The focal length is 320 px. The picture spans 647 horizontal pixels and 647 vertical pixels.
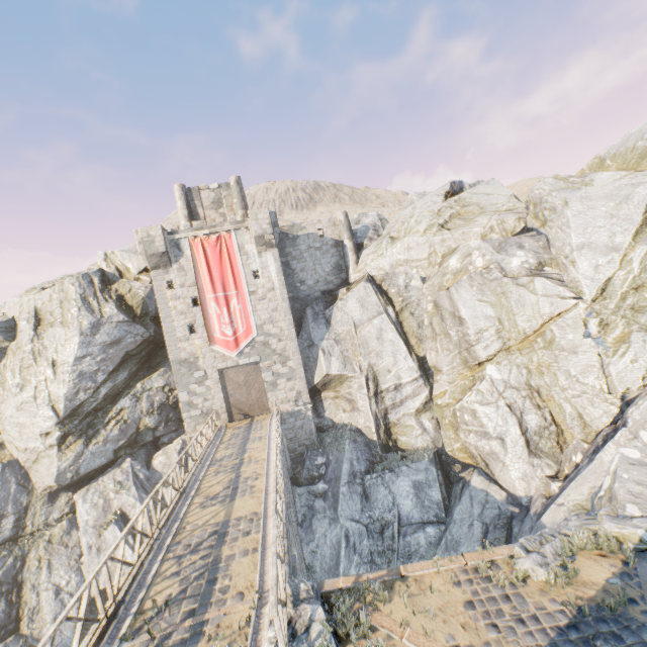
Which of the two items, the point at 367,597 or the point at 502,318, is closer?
the point at 367,597

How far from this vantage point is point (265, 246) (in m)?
23.8

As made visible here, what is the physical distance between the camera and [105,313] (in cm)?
2286

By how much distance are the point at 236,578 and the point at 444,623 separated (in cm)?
499

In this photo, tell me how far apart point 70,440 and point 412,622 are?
23.9 meters

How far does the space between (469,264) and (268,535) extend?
18831 millimetres

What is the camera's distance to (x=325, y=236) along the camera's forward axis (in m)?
27.7

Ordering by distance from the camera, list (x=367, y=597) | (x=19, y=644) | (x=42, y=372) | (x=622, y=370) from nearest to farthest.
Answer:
(x=367, y=597), (x=622, y=370), (x=19, y=644), (x=42, y=372)

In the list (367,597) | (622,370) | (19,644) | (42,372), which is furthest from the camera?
(42,372)

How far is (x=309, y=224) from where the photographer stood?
27.5 metres

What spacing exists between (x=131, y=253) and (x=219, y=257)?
9140 millimetres

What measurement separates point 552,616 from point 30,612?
85.4 feet

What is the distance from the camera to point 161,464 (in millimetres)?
23047

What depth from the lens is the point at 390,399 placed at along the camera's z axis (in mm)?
22391

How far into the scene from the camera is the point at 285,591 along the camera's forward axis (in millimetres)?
7055

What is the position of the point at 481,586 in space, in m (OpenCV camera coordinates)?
(3.24, 5.39, 6.62)

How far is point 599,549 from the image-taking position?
6891 millimetres

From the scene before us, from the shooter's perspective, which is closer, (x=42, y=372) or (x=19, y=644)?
(x=19, y=644)

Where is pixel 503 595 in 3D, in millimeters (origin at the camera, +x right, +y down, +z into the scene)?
(3528, 5326, 6324)

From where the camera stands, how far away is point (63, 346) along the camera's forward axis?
22.1 meters

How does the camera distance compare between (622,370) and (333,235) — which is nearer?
(622,370)

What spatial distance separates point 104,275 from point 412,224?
24.6 meters

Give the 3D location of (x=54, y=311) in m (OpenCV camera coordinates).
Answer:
(-19.47, -0.84, 23.38)
